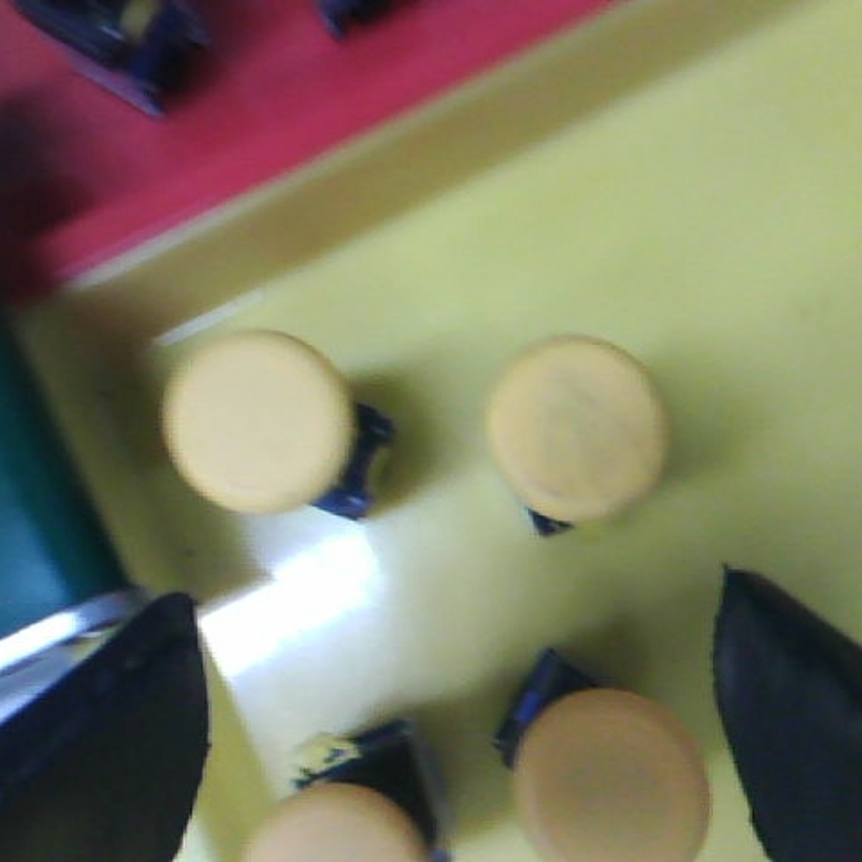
Relative to where the gripper currently aims, the rounded button near <609, 780> lies 2.7 cm right and 5.6 cm down.
To be level with the red tray near <87, 178>, the gripper must still advance 17.9 cm.
Lining my fingers up with the red tray near <87, 178> takes a sideways move of 11.5 cm left.
The yellow tray near <769, 196> lies ahead of the gripper tips, along the gripper axis, by 17.1 cm.
Straight-line range from the fingertips to the yellow button near <259, 421>: 8.2 cm.
